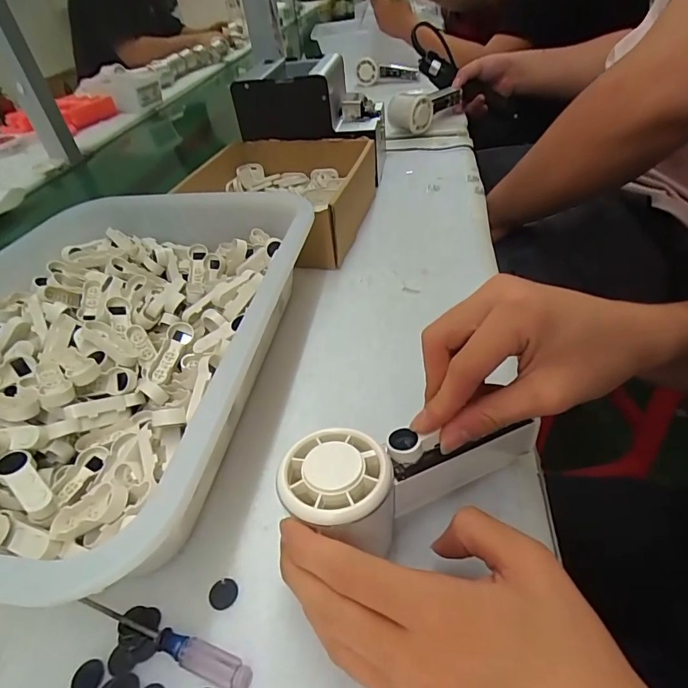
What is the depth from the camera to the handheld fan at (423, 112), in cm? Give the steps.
Edge pixels: (387, 113), (461, 103)
Actual size across the line of sight ≈ 13.4 cm
Apparent size = sqrt((461 - 387)^2 + (113 - 103)^2) = 75 px
Focal length ≈ 430 px
Distance = focal length * actual size / apparent size = 430 * 13.4 / 75 = 76.8 cm
